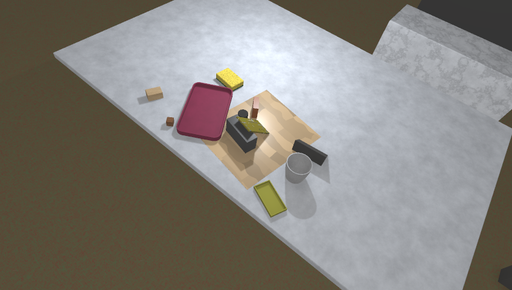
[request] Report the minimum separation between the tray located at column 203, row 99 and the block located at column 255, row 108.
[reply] About 0.09 m.
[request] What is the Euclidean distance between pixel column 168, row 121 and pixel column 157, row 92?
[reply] About 0.16 m.
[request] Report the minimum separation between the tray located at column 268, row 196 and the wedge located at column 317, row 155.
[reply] About 0.18 m.
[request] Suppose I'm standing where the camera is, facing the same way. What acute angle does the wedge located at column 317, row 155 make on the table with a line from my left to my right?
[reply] About 33 degrees.
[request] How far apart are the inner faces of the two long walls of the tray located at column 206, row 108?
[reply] About 0.16 m.
